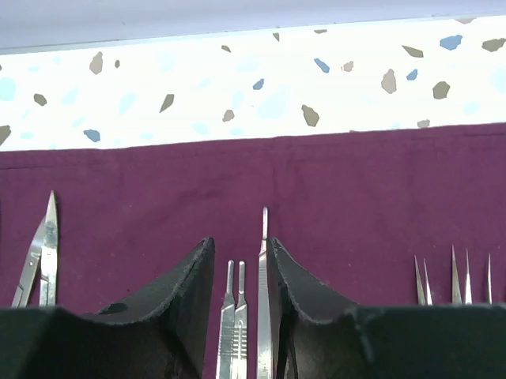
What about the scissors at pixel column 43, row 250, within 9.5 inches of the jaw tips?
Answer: yes
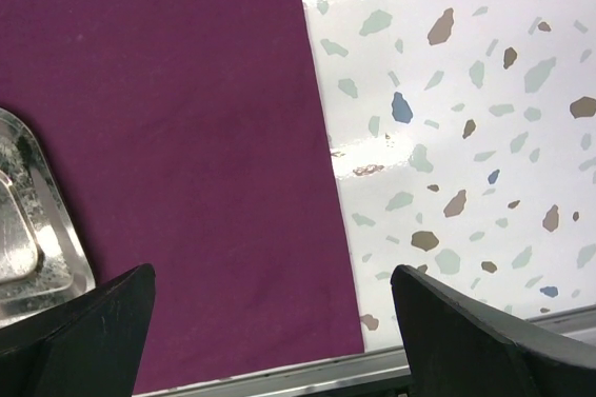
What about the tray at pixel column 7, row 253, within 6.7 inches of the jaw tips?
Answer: no
